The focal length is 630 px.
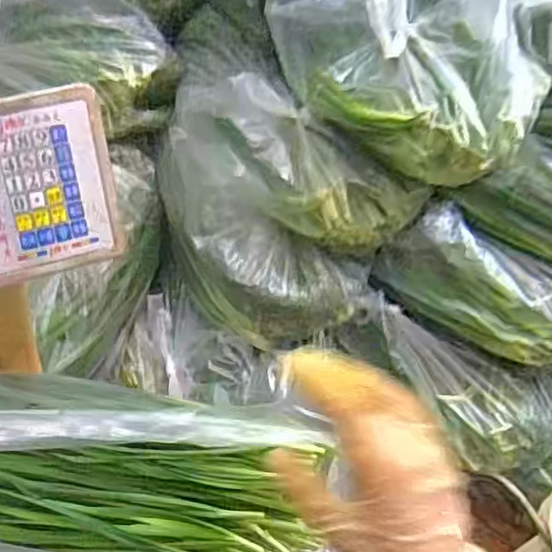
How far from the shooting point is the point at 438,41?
0.84 metres

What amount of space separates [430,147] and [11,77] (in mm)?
605

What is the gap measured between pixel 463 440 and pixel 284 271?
13.15 inches

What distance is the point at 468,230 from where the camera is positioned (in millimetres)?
882

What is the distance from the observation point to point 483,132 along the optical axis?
811 millimetres

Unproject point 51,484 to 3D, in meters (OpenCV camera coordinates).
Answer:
(-0.205, 0.190, 0.529)

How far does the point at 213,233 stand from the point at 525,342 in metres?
0.42

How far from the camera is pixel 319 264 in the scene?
2.790ft

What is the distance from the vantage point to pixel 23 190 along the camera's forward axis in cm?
54.0

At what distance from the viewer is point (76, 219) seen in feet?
1.86

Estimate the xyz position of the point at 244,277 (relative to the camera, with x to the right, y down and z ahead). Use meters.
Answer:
(-0.046, 0.008, 0.803)

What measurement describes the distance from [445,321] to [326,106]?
31.9cm

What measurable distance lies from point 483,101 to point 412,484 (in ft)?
1.89

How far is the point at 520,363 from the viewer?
0.91 m

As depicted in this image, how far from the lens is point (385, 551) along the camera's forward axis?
0.32 meters

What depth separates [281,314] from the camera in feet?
2.70

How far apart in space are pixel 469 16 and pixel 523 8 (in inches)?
4.30

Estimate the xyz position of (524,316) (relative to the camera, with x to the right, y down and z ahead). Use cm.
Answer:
(29.8, 6.7, 90.3)
